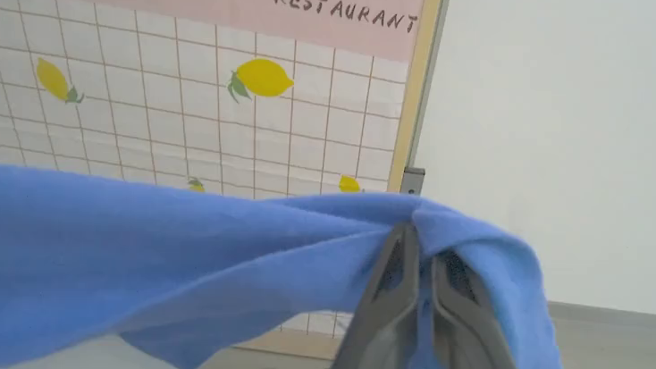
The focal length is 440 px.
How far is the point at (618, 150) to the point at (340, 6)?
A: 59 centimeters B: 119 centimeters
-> A
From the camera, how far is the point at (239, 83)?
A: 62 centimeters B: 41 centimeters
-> A
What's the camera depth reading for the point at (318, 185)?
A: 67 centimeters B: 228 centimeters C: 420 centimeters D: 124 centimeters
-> A
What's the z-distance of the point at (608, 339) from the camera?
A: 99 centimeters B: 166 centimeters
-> A
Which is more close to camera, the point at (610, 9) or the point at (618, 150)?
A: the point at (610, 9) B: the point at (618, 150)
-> A
